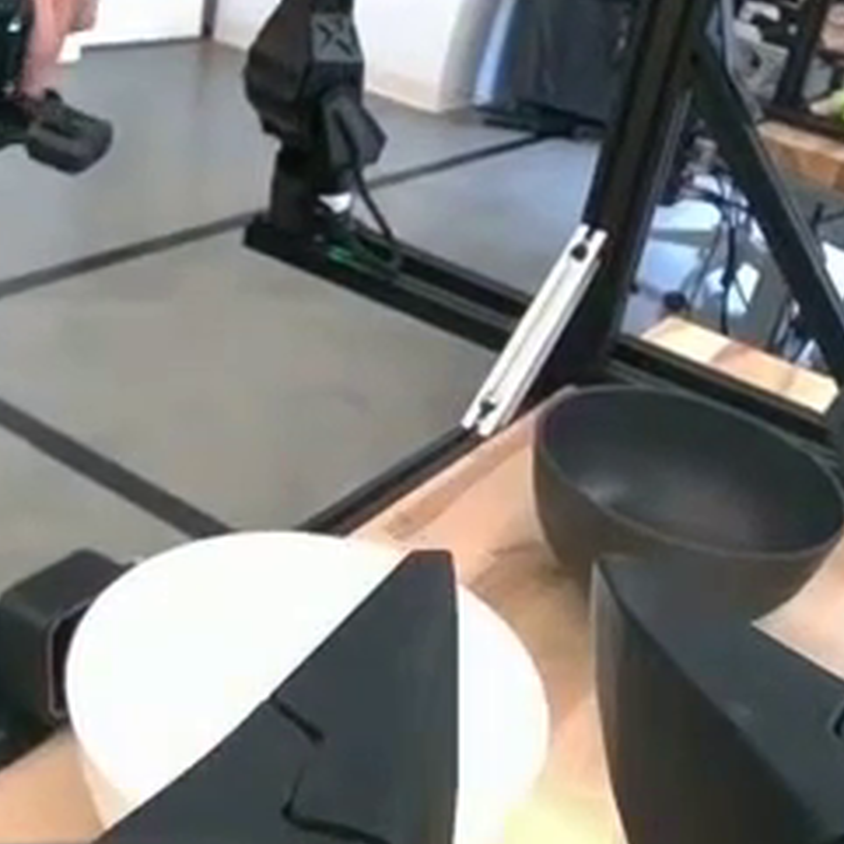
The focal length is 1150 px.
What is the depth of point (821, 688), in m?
0.079
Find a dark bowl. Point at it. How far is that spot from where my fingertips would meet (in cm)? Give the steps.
Where the fingertips would meet: at (552, 595), depth ≈ 10.9 cm
Dark bowl: at (677, 485), depth ≈ 59.6 cm
Ahead = object depth - fingertip depth = 59.6 - 10.9 = 48.7 cm
Right of the fingertips ≈ 11.2 cm
Down from the fingertips ≈ 2.6 cm
Straight-line distance = √(ahead² + right² + down²) = √(48.7² + 11.2² + 2.6²) = 50.0 cm
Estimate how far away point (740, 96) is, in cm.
66.3
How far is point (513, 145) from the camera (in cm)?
451.4
